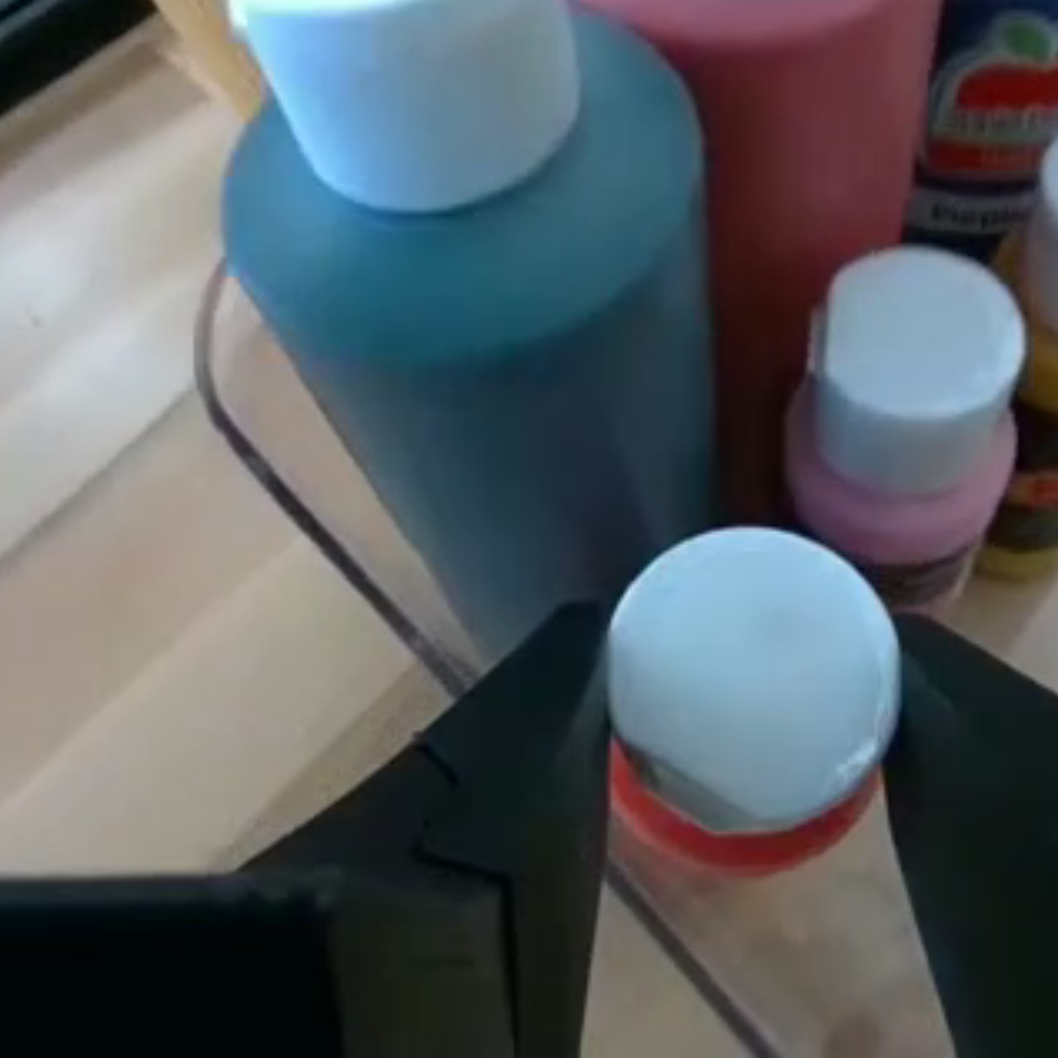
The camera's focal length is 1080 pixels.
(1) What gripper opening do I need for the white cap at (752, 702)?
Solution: 1.0 inches
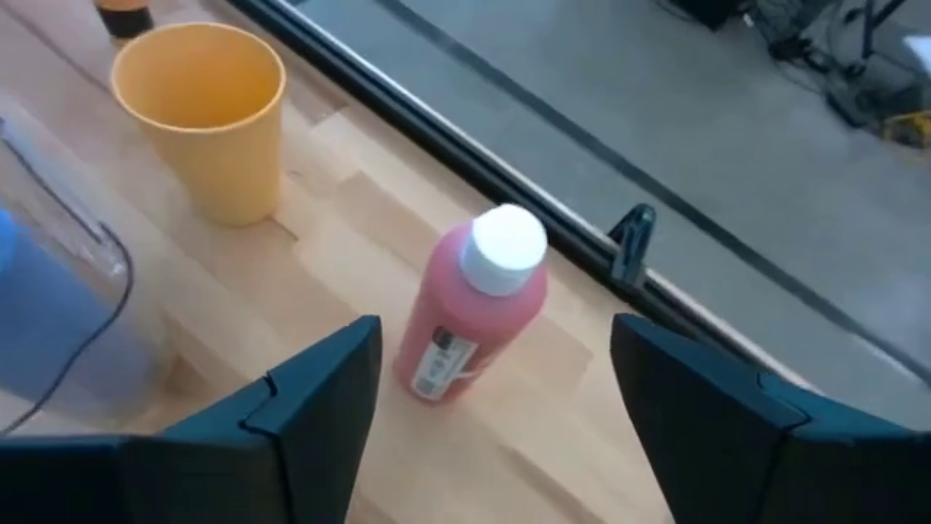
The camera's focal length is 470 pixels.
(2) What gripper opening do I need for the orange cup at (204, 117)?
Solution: 3.2 inches
